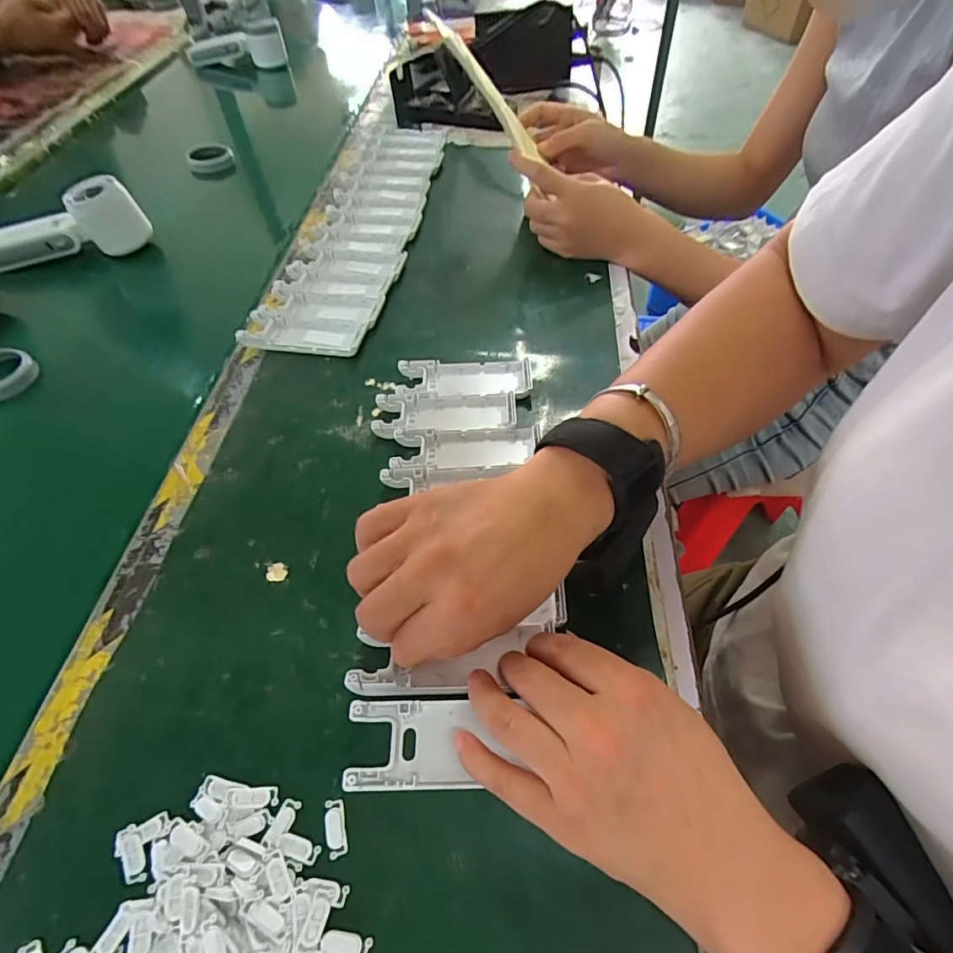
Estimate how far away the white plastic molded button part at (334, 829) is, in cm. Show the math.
Endpoints: (332, 800), (338, 858)
Actual size ≈ 2.6 cm
Size in the image = √((338 - 332)² + (858 - 800)²) = 58 px
Focal length ≈ 500 px
Distance = focal length · actual size / size in the image = 500 · 2.6 / 58 = 22.4 cm
